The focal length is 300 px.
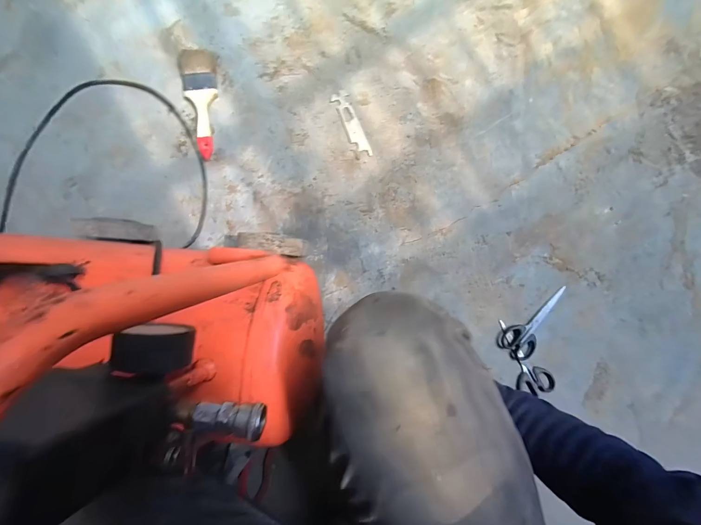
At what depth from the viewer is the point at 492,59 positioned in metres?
0.582

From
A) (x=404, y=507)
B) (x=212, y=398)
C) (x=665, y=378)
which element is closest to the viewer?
(x=404, y=507)

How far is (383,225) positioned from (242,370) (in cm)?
36.8

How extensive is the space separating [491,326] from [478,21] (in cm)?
58.2

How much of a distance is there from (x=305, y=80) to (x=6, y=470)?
0.636 metres

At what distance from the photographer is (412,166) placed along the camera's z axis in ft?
1.893

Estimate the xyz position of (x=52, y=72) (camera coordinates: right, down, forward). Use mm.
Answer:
(-581, -371, 591)

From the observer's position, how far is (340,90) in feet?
1.914

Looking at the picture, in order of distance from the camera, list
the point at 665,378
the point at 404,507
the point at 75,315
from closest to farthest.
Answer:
the point at 75,315 < the point at 404,507 < the point at 665,378

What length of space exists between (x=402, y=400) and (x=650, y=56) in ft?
2.660

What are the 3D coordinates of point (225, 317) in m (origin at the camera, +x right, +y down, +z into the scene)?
(-0.127, 0.056, 0.309)

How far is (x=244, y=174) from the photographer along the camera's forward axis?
582mm

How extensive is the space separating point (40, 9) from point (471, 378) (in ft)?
3.203

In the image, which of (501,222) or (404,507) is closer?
(404,507)

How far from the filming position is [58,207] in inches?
23.13

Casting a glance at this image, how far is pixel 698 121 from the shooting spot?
0.565m

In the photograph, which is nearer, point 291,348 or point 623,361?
point 291,348

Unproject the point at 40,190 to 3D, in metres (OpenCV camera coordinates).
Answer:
(-0.605, -0.140, 0.591)

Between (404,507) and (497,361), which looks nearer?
(404,507)

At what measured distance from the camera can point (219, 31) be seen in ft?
1.928

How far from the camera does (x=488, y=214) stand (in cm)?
57.0

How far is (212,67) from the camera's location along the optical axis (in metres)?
0.581

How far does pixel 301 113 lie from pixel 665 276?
753 millimetres
